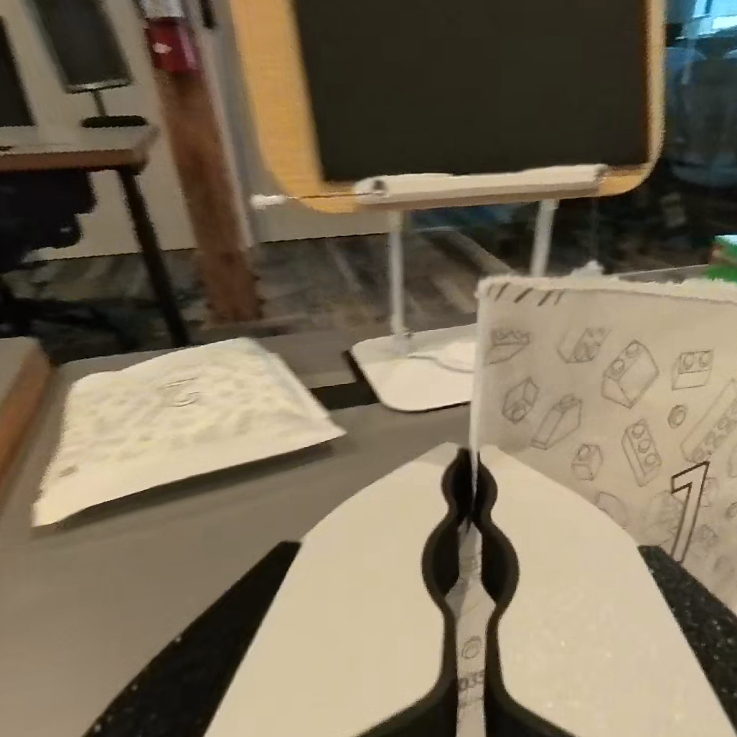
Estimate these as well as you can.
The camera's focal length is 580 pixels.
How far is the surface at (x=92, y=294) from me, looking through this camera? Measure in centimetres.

Maybe 322.8 cm.

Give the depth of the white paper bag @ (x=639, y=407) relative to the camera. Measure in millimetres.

130 mm from the camera.

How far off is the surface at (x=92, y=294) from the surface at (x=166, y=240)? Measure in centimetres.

Around 79.5 cm, point to point.

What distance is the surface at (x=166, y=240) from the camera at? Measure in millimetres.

Close to 3907 mm.

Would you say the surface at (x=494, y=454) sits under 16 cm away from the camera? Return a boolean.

true

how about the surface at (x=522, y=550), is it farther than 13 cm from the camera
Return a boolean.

false

